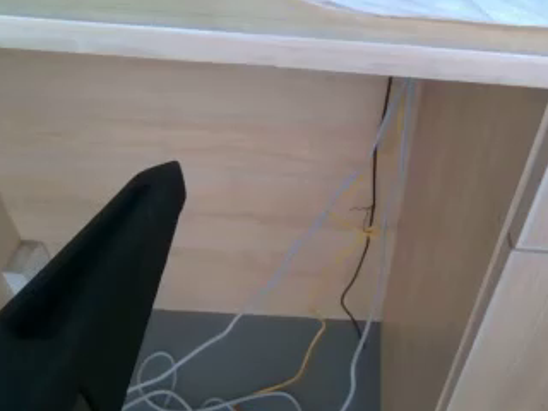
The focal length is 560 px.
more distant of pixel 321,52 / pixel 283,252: pixel 283,252
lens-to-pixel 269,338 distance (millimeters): 1310
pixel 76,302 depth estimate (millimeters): 97
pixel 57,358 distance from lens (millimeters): 85
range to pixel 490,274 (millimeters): 454
